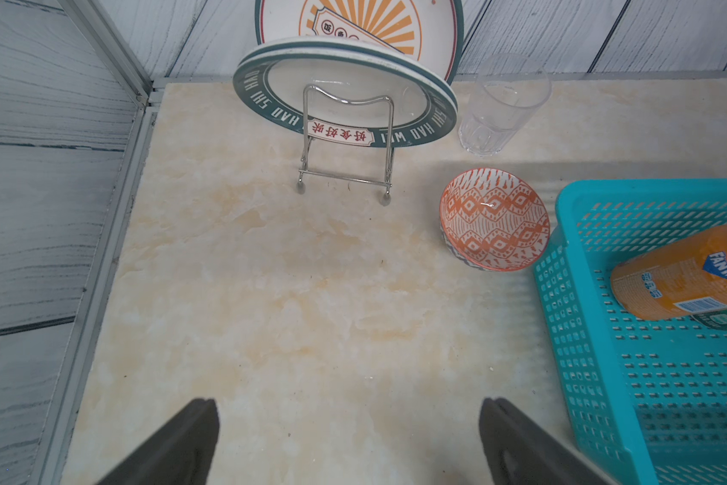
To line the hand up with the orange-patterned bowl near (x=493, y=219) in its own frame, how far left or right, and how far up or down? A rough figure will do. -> 7 in to the right, 2 in down
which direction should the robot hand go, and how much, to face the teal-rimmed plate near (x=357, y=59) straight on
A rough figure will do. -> 0 in to the right, 4 in up
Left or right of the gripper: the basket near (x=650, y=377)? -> Right
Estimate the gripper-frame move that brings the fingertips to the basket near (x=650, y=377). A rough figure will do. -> 13 in to the right, 6 in down, 6 in forward
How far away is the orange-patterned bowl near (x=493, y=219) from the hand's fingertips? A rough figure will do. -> 13 in
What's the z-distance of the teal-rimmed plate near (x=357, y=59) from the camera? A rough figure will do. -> 7 in
